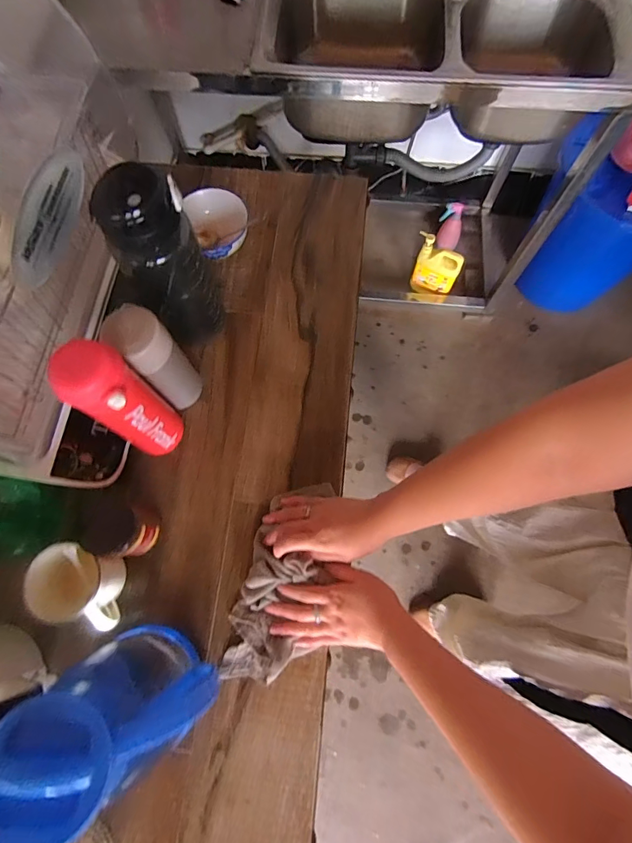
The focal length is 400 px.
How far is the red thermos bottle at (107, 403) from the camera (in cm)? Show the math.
Endpoints: (52, 354), (183, 434)
Actual span ≈ 18.2 cm
Apparent span = sqrt((183 - 52)^2 + (434 - 354)^2) = 153 px
Distance from the camera = focal length * actual span / apparent span = 400 * 18.2 / 153 = 47.6 cm
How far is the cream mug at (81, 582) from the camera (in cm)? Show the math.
Endpoints: (22, 584), (125, 584)
Actual span ≈ 12.8 cm
Apparent span = 125 - 22 = 103 px
Distance from the camera = focal length * actual span / apparent span = 400 * 12.8 / 103 = 49.7 cm
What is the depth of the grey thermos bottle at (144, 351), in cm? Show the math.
Endpoints: (110, 313), (200, 395)
Actual span ≈ 15.9 cm
Apparent span = sqrt((200 - 110)^2 + (395 - 313)^2) = 122 px
Distance from the camera = focal length * actual span / apparent span = 400 * 15.9 / 122 = 52.1 cm
